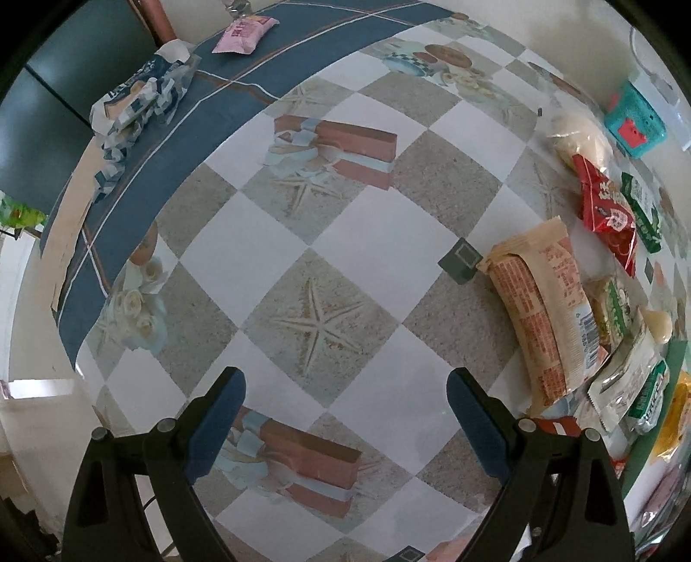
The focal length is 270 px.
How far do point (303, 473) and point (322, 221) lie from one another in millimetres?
147

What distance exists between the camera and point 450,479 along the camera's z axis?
0.399ft

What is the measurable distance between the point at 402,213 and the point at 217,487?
0.211 meters

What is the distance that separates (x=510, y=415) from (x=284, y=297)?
4.80 inches

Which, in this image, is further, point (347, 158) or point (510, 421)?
point (347, 158)

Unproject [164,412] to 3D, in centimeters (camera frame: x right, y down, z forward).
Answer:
(-12.2, 7.8, 13.7)

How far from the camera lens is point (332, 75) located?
0.171 meters

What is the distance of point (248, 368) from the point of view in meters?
0.139

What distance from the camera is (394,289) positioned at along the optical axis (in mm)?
141

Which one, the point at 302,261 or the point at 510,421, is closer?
the point at 510,421

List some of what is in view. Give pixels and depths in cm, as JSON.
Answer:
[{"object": "orange packet", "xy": [544, 311], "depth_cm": 10.2}, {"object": "table", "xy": [345, 242], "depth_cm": 14.6}]

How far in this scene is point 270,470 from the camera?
5.05 inches

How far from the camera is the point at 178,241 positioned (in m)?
0.154

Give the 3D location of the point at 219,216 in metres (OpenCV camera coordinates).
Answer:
(-0.081, -0.052, 0.154)

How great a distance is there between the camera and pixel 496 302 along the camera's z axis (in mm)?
136

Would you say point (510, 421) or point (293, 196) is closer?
point (510, 421)

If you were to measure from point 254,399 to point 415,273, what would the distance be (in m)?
0.114

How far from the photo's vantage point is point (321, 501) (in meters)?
0.123
